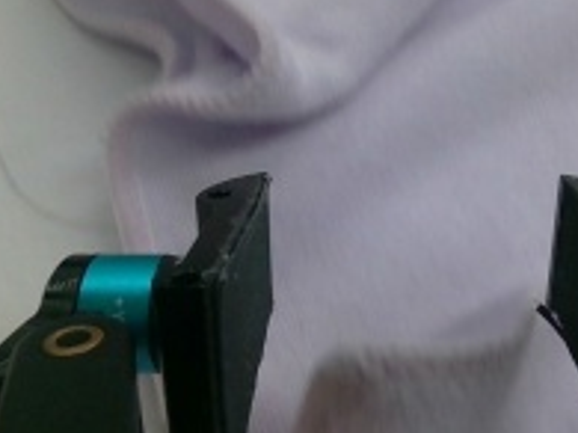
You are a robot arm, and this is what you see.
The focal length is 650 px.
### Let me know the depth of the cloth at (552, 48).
Somewhere near 19.7 cm.

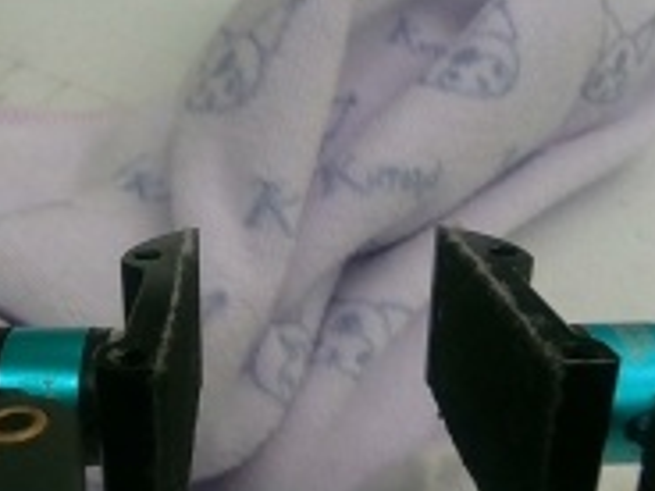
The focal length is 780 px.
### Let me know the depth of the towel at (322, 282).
Somewhere near 16.4 cm.

